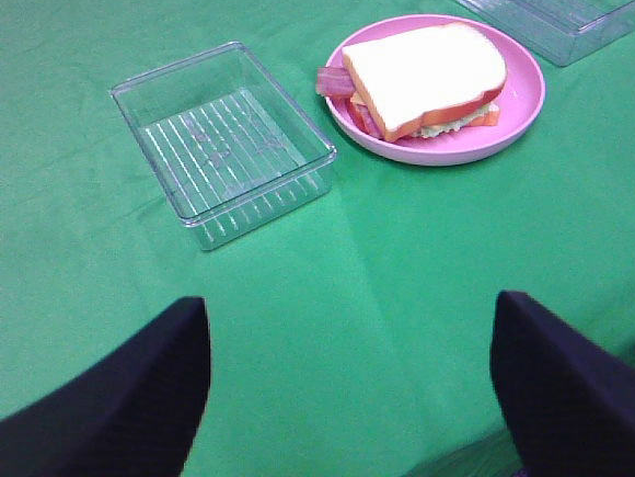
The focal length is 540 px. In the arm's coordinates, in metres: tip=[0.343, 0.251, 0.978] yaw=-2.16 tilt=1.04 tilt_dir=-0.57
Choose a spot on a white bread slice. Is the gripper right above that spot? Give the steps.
White bread slice: at (422, 77)
Spot straight below the gripper: below the picture
Error right in the picture: about 0.064 m
Error up in the picture: about 0.335 m
Picture right, in the arm's axes = (cos(yaw), sin(yaw)) = (cos(-2.16), sin(-2.16)) = (-0.556, -0.831)
Picture up, in the arm's axes = (-sin(yaw), cos(yaw)) = (0.831, -0.556)
Move = error right * picture right + error up * picture up = 0.064 * (-0.556, -0.831) + 0.335 * (0.831, -0.556) = (0.243, -0.239) m
New position = tip + move = (0.343, 0.251) + (0.243, -0.239) = (0.586, 0.012) m
Distance to move = sqrt(0.243^2 + (-0.239)^2) = 0.341 m
Lined up (within 0.02 m)? 0.341 >= 0.02, so no
